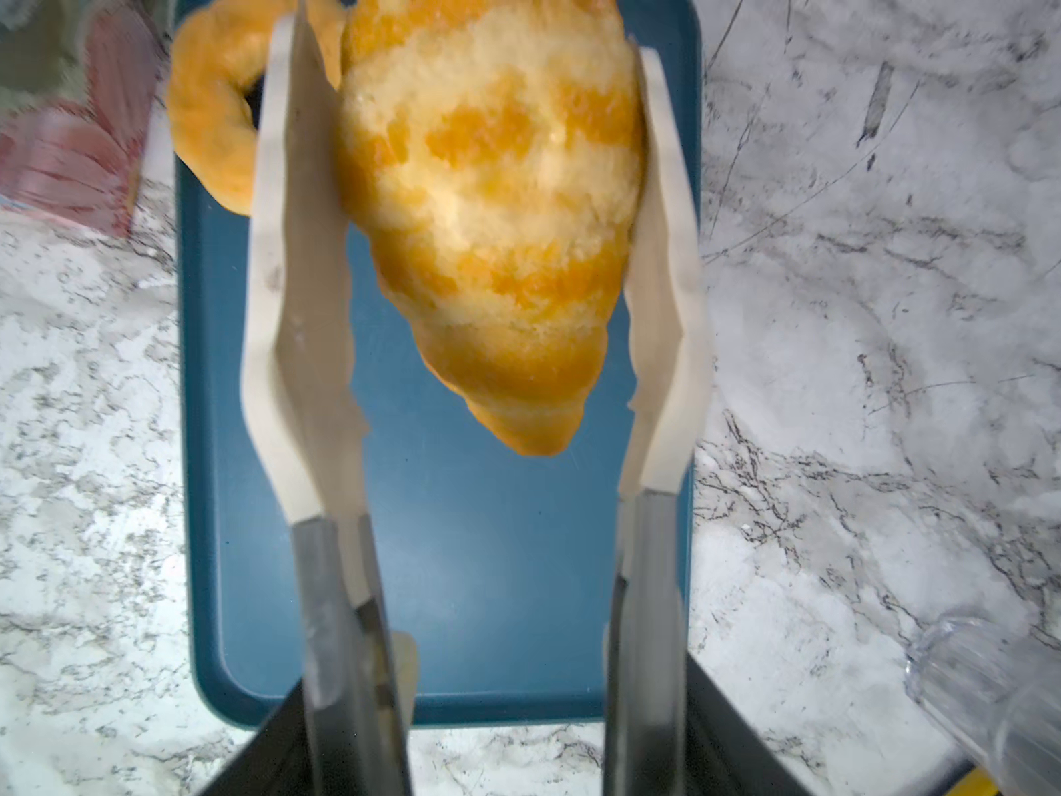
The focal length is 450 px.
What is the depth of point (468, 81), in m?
0.08
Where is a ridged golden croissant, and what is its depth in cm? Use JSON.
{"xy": [490, 137], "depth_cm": 7.8}
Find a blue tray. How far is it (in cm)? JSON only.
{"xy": [494, 526], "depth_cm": 24.8}
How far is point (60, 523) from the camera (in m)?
0.24
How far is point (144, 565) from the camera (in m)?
0.25
